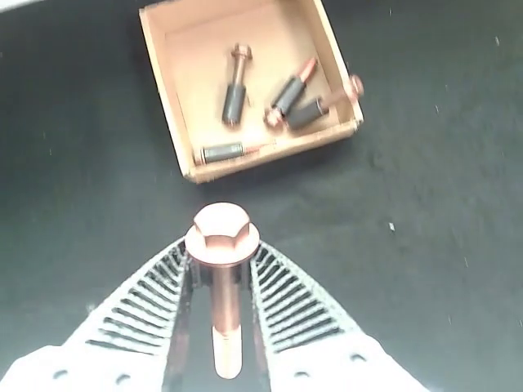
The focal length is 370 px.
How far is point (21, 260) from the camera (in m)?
0.34
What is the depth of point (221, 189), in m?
0.34
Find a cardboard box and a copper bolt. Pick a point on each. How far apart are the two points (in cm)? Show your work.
Cardboard box: pixel (167, 91), depth ≈ 33.6 cm
Copper bolt: pixel (221, 282), depth ≈ 11.4 cm
Difference across the image ≈ 14.1 cm
Depth difference = 33.6 − 11.4 = 22.2 cm
Total distance = √(difference across the image² + depth difference²) = √(14.1² + 22.2²) = 26.3 cm
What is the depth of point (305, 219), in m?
0.33
